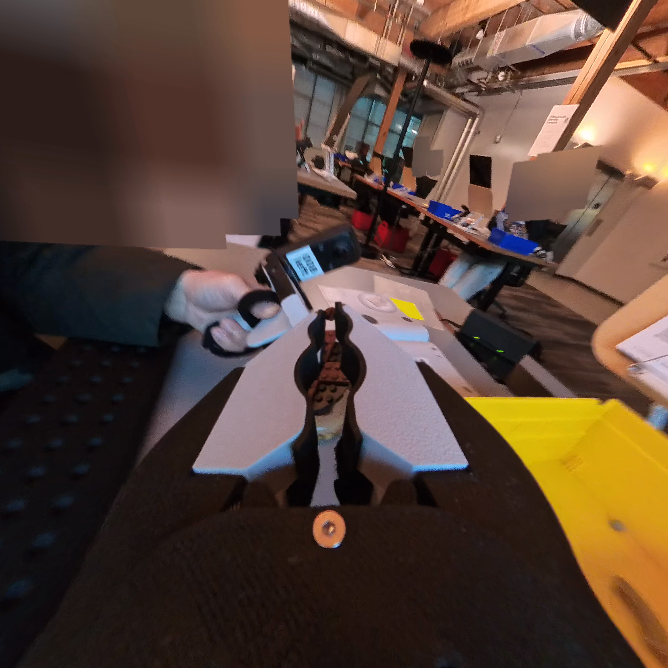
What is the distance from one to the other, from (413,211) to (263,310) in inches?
137.40

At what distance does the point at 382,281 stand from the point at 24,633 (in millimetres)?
725

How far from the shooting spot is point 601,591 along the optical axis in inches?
9.43

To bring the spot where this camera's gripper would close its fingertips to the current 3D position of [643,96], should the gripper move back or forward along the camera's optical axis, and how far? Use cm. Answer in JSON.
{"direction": "forward", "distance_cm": 407.2}

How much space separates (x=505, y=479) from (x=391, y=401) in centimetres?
3.1

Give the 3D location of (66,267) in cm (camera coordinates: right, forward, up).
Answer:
(-28.3, 29.6, 7.0)

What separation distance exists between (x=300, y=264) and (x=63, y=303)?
0.250m

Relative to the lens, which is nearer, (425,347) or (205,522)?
(205,522)

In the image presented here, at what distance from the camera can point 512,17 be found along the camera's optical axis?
4216 mm

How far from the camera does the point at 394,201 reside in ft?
11.390

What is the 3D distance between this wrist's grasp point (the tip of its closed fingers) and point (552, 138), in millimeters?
3909

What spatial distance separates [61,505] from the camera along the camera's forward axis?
0.578 feet

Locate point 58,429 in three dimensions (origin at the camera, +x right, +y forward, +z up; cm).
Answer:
(-20.8, 21.2, -7.2)

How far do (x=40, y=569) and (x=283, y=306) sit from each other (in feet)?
0.672

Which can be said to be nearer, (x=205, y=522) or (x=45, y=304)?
(x=205, y=522)

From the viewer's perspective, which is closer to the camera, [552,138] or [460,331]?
[460,331]

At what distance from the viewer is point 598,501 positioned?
0.320 metres

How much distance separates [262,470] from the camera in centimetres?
6.5

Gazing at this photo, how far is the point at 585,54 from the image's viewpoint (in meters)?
3.908

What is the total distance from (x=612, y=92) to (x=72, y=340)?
22.947ft

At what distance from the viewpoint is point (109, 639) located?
0.039 m

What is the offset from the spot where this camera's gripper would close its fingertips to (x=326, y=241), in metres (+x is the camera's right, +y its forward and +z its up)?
(-0.007, 0.149, 0.086)

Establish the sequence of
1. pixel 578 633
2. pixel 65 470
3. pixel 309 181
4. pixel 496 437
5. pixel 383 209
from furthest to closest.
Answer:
pixel 383 209
pixel 309 181
pixel 65 470
pixel 496 437
pixel 578 633

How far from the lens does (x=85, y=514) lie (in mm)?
177

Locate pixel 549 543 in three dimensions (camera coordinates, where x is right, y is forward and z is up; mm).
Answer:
(40, 52, -39)

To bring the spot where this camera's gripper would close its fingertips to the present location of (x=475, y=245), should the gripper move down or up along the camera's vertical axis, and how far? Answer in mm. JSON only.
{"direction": "up", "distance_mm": 704}

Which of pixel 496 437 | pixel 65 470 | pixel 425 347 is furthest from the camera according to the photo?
pixel 425 347
